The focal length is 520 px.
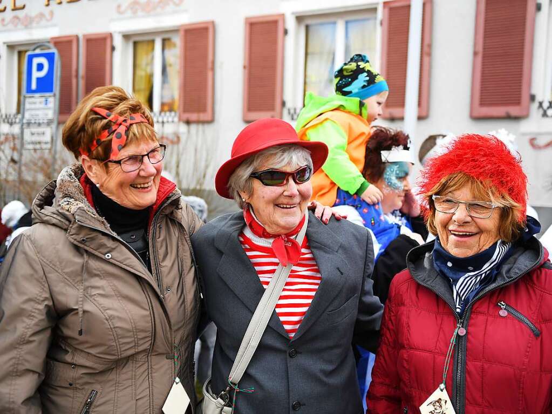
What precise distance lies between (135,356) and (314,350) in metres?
0.68

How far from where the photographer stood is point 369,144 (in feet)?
10.9

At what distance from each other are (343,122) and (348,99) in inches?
8.5

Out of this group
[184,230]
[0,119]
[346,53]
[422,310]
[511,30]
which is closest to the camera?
[422,310]

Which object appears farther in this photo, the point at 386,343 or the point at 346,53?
the point at 346,53

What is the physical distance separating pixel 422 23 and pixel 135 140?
6.30 meters

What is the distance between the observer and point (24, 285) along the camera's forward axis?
1.80 metres

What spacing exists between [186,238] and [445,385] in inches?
45.9

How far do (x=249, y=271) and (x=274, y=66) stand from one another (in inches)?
266

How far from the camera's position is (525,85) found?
670 centimetres

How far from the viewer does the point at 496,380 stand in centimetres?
171

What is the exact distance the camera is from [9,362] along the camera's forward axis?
5.88 feet

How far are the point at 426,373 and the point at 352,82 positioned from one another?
235cm

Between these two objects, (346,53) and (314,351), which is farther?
(346,53)

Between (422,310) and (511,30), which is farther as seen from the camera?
(511,30)

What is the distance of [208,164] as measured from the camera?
352 inches

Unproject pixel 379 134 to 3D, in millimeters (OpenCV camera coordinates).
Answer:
(658, -463, 3303)

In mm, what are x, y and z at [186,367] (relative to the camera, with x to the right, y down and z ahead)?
(-371, 671, 2170)

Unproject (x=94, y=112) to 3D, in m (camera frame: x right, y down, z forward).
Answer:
(-0.71, -0.37, 2.03)

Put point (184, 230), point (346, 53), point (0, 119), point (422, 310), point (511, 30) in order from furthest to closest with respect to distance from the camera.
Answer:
point (0, 119), point (346, 53), point (511, 30), point (184, 230), point (422, 310)

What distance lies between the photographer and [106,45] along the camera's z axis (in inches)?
376

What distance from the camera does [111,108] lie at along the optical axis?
206 centimetres

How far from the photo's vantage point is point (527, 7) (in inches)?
259
